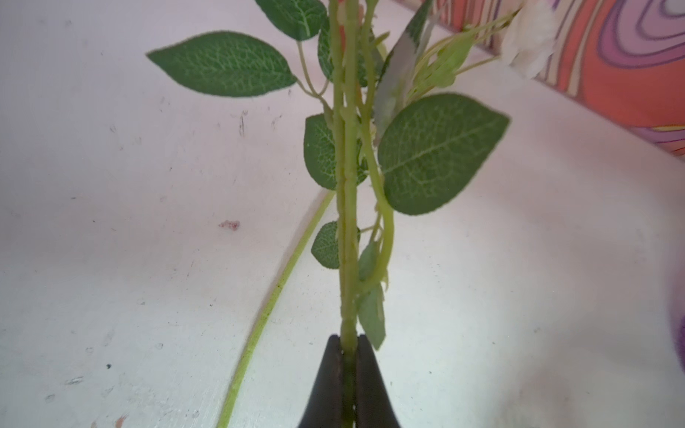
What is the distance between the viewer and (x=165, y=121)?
19.1cm

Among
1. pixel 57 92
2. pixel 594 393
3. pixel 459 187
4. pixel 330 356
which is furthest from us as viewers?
pixel 594 393

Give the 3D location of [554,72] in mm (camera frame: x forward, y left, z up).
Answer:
(357, -312, 194)

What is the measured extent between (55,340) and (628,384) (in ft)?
1.63

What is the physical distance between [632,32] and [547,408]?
0.41 meters

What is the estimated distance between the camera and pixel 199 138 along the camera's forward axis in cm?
19.6

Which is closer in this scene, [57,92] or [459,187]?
[459,187]

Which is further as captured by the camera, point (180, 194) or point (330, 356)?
point (180, 194)

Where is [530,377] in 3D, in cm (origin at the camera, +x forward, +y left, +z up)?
(23.2, -17.6, -14.3)

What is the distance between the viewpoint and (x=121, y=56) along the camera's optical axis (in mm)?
194

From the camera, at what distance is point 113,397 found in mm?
152

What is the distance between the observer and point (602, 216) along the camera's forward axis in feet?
1.01

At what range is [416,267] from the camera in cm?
22.3

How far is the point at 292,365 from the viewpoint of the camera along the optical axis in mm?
180

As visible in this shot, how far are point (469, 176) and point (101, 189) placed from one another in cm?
22.4

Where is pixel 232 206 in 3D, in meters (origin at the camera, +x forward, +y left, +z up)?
(0.192, 0.084, 0.005)

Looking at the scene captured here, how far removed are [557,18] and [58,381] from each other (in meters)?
0.55

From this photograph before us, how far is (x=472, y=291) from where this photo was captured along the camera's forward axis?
9.20 inches

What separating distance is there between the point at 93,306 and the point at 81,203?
6.3cm

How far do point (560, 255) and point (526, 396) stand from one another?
0.14 meters

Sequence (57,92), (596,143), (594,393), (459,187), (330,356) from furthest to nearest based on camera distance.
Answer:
(596,143)
(594,393)
(57,92)
(330,356)
(459,187)

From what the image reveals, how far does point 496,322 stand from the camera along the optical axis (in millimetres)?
234

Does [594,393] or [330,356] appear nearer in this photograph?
[330,356]
